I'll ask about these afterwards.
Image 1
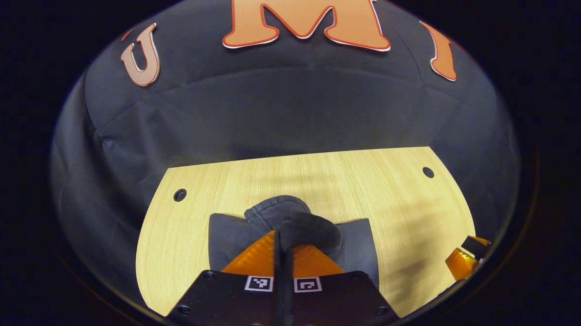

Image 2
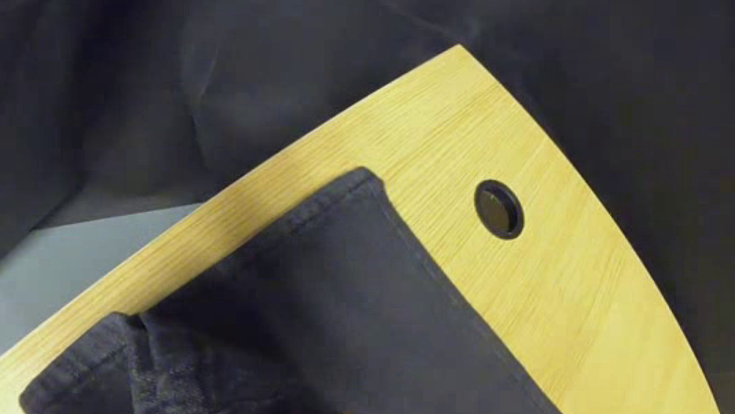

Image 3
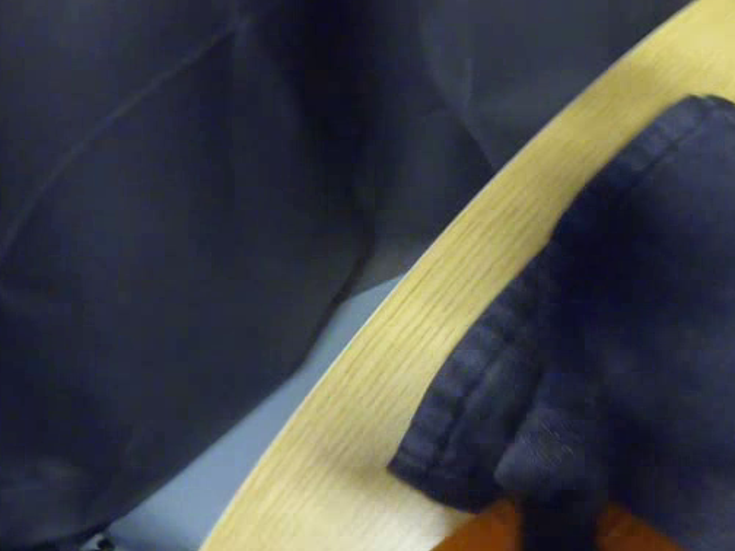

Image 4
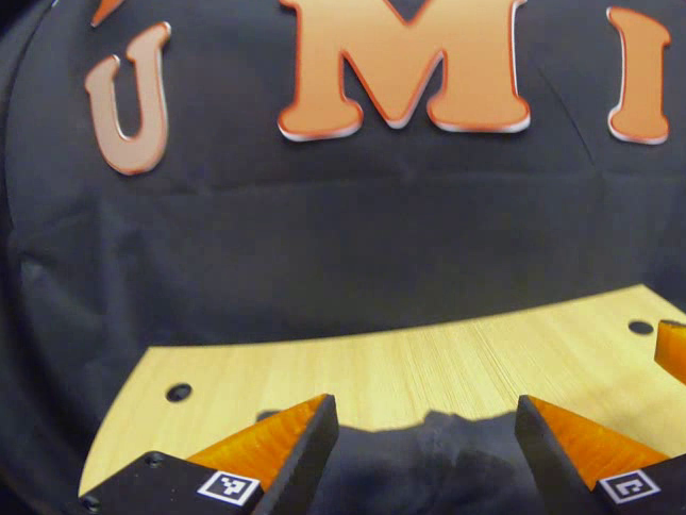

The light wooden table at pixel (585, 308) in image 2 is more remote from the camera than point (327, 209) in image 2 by 108 mm.
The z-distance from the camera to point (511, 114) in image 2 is 512 mm.
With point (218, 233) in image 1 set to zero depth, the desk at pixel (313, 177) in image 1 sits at 141 mm.
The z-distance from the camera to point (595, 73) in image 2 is 516 mm.
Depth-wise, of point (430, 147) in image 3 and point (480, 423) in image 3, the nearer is point (480, 423) in image 3.
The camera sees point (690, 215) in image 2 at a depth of 535 mm.
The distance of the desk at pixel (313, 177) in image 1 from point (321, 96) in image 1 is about 250 mm.
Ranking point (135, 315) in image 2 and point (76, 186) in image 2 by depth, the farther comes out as point (76, 186) in image 2.
